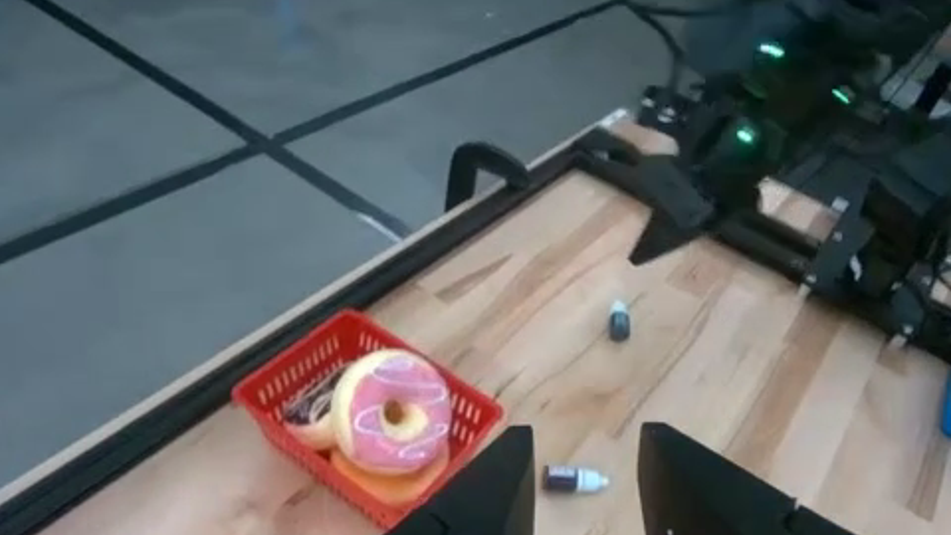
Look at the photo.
The left/right gap between the gripper fingers and the red basket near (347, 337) measures 15.6 cm to the left.
The fingertips would draw even with the red basket after a forward move of 36.8 cm.
